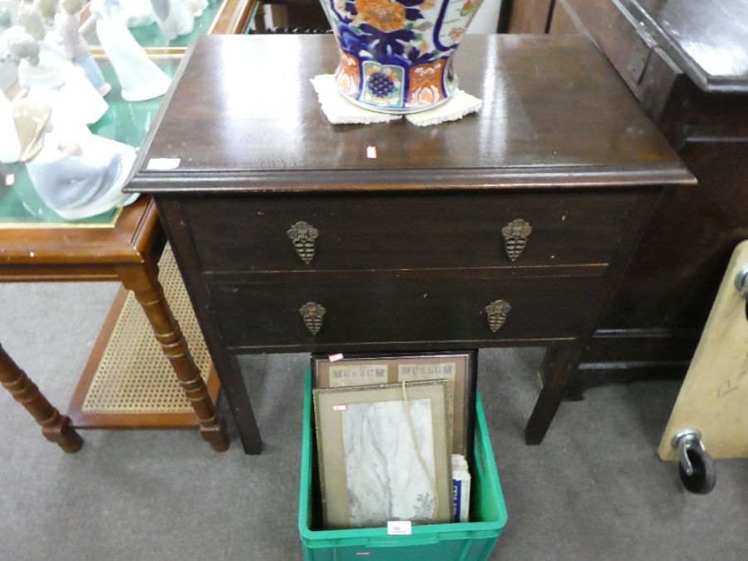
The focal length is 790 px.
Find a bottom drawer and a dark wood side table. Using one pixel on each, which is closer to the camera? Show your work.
Bottom drawer: at (401, 310), depth ≈ 122.7 cm
Dark wood side table: at (401, 206), depth ≈ 107.7 cm
Comparison: 107.7 < 122.7
Closer to the camera: dark wood side table
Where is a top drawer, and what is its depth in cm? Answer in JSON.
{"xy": [405, 231], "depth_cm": 110.8}
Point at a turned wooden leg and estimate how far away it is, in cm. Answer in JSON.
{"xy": [175, 350], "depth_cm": 134.7}
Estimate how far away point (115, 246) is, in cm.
116.9
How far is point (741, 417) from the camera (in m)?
1.514
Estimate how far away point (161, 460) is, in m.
1.586
